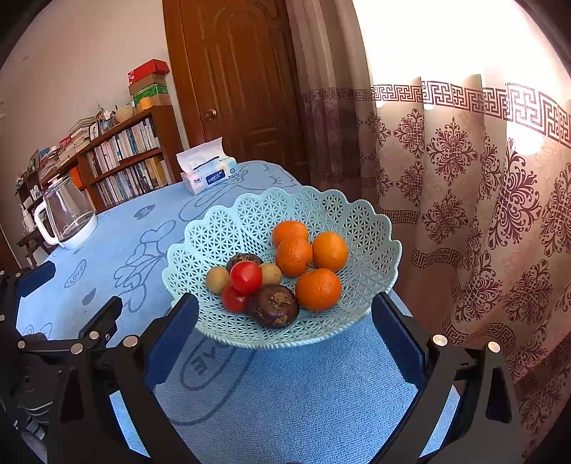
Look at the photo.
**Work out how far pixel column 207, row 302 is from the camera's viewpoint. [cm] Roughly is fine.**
18 cm

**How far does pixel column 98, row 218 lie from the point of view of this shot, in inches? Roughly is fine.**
21 in

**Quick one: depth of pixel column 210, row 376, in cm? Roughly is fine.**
14 cm

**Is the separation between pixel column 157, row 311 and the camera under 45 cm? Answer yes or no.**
yes

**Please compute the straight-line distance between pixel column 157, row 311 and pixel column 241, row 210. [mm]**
163 mm

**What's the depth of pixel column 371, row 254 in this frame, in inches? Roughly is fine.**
8 in

